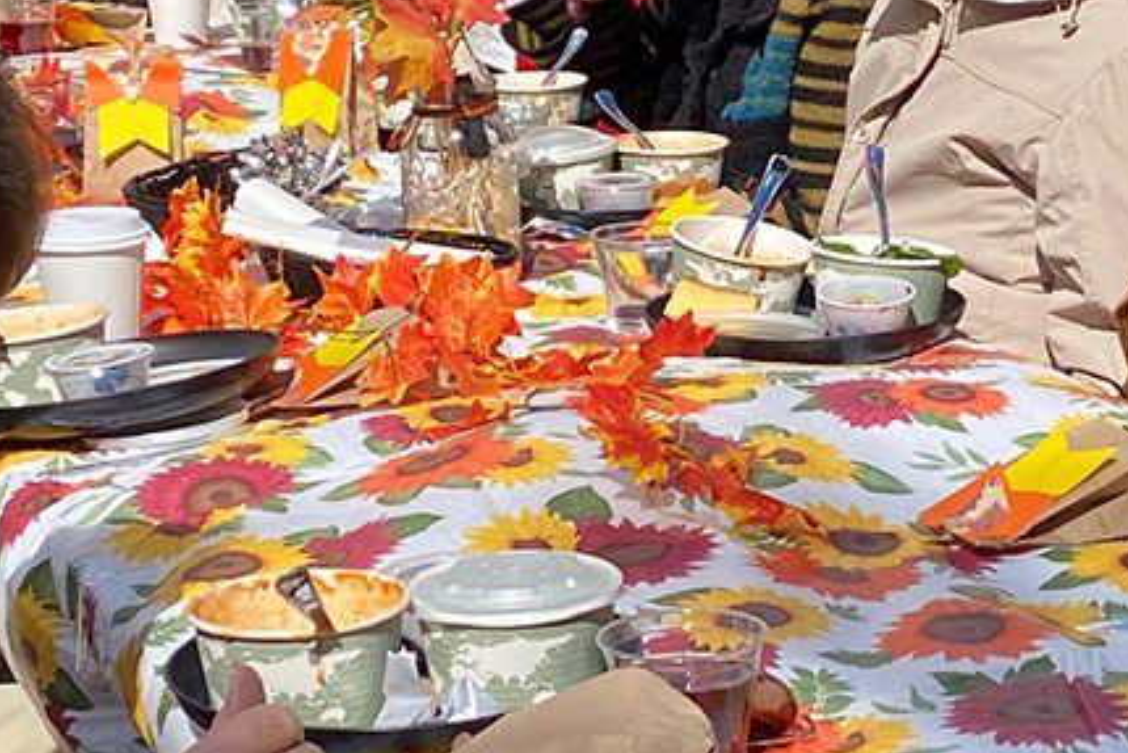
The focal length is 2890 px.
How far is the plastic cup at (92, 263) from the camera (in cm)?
313.1
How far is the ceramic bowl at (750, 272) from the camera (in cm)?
325.4
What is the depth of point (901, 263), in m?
3.174
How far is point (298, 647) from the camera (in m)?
2.000
